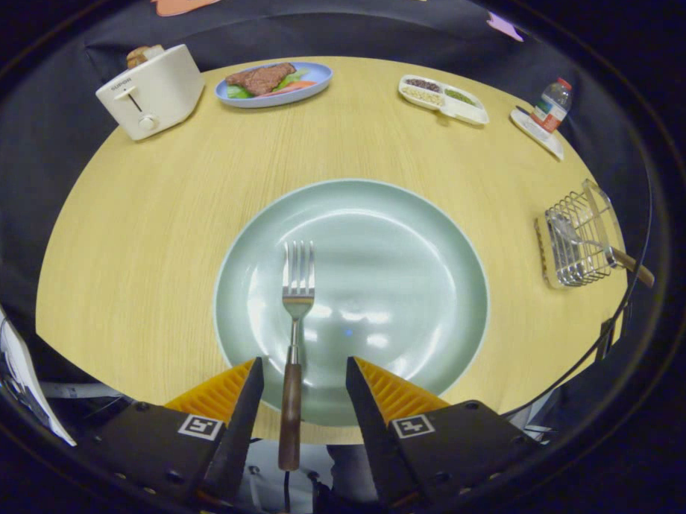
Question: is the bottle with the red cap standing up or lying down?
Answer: standing upright

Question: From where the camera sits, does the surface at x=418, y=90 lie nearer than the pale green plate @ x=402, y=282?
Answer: No

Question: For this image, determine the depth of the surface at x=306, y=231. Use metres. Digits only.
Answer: 0.191

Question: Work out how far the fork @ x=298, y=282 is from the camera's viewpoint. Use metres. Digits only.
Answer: 0.177

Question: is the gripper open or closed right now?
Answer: it's open

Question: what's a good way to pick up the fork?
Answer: grip it by the brown handle

